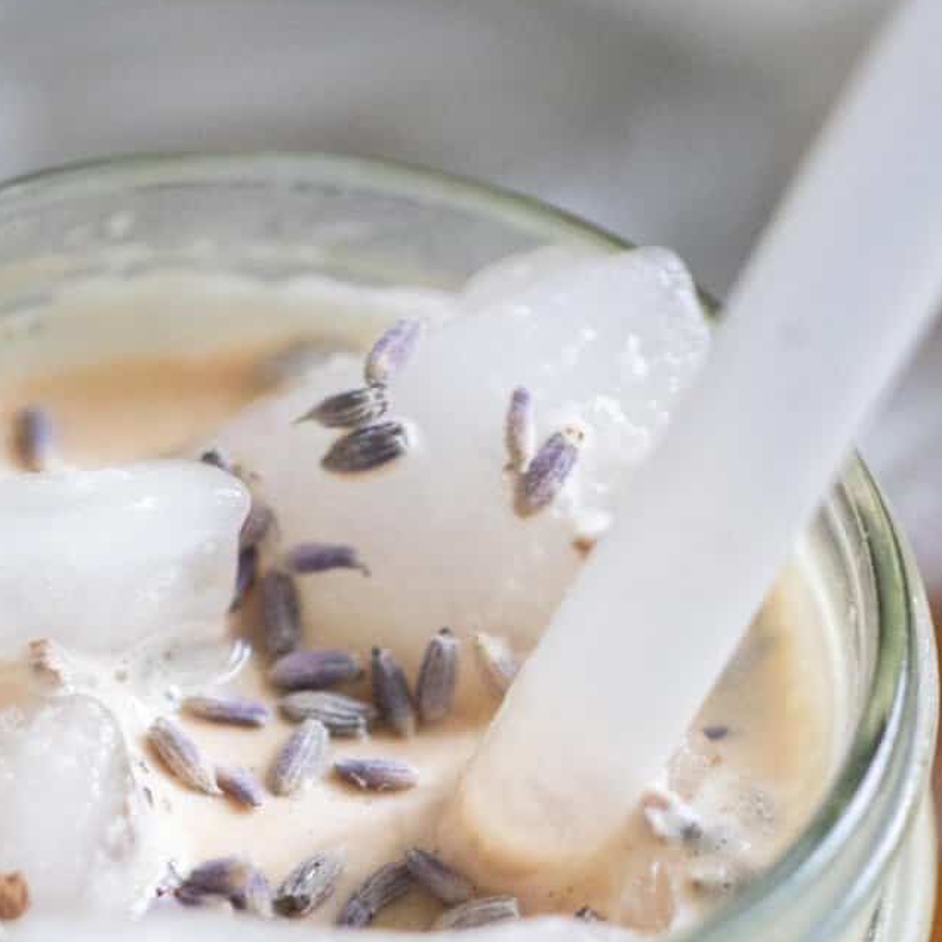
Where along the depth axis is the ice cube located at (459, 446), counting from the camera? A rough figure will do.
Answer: 29 cm
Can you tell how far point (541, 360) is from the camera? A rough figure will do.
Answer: 29 cm
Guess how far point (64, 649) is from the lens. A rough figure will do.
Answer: 29 cm
